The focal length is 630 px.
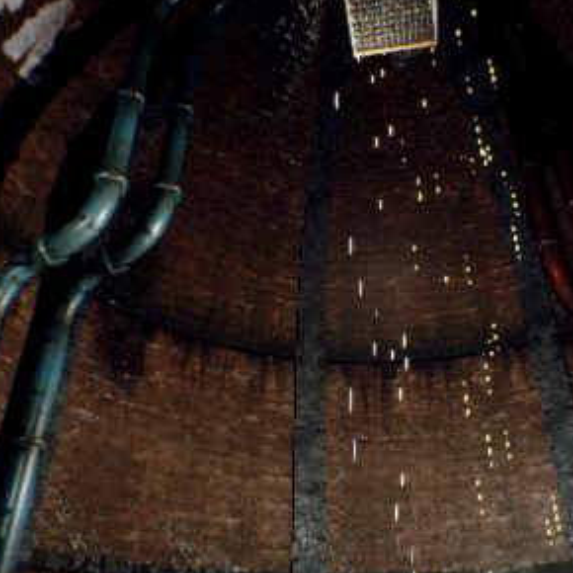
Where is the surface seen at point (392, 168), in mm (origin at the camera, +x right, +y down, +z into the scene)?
(2814, -3037, 16431)

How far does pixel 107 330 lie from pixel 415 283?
745 cm

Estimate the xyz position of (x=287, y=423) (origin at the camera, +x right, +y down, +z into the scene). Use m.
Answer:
(0.07, 3.06, 13.93)

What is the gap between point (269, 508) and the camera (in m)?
12.8

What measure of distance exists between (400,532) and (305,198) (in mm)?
8362

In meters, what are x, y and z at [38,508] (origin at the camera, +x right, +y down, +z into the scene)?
(-3.87, 3.55, 10.36)

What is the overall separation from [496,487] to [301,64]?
1096 cm

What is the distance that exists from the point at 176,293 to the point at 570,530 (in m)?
9.51

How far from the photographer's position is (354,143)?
53.9 feet

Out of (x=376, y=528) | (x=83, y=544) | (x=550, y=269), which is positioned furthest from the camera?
(x=376, y=528)

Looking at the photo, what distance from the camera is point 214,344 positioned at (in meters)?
14.4

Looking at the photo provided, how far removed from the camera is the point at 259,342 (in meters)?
14.8

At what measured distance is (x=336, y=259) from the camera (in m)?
16.2

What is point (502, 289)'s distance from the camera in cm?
1493

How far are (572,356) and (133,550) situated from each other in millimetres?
9628

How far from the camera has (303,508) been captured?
41.9ft

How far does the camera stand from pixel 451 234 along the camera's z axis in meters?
15.9

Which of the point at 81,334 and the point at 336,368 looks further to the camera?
the point at 336,368

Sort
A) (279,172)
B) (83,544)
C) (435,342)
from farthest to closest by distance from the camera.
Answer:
1. (279,172)
2. (435,342)
3. (83,544)

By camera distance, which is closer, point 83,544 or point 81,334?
point 83,544

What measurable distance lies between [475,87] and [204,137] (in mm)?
6697

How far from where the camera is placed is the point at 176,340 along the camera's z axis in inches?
548

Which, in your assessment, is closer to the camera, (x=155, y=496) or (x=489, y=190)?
(x=155, y=496)
